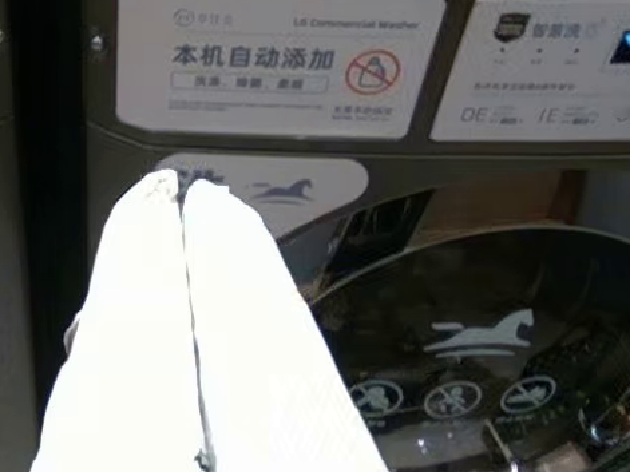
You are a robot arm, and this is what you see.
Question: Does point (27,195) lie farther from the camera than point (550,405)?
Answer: No

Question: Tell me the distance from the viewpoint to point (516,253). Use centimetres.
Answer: 76.4

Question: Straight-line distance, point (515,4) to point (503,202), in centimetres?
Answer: 17.5

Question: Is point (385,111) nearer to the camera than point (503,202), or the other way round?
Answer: point (385,111)

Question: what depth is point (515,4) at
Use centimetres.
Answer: 56.8

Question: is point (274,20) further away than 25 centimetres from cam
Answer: Yes

